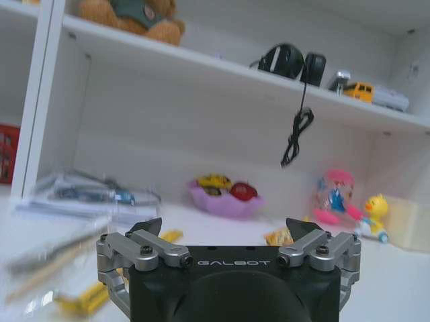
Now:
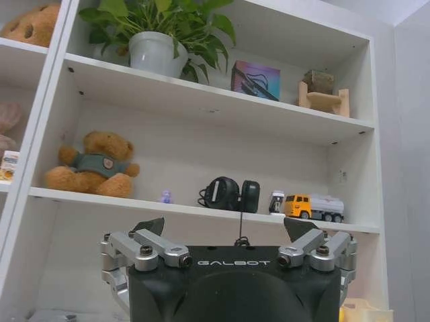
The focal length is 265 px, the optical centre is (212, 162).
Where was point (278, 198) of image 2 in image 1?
[343, 79]
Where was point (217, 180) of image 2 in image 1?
[278, 47]
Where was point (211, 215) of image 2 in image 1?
[273, 81]
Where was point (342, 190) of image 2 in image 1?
[407, 87]
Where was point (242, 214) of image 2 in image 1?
[306, 86]
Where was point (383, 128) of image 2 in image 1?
out of view
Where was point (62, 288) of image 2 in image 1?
[97, 154]
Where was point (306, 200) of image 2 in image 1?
[369, 90]
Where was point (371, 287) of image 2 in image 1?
[419, 188]
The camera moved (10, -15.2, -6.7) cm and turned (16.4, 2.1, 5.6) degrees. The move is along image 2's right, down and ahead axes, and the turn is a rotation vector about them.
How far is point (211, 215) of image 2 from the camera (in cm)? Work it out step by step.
Match in image 1: (273, 81)
Lens distortion: small
Corrected for the turn = (273, 81) rotated by (-16.4, -2.1, -5.6) degrees = (256, 155)
Shift in y = 155 - 215 = -60 px
Pixels from centre = 155 - 162 = -7 px
Depth = (focal length * move down - pixels from centre * move ahead) / shift = (265 * (-15.2) - (-7) * (-6.7)) / (-60) = (-4028 - 46.9) / (-60) = -4074.9 / (-60) = 67.9 cm
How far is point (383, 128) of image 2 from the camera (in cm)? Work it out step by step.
Match in image 1: out of view, so can't triangulate
Estimated depth: about 124.9 cm
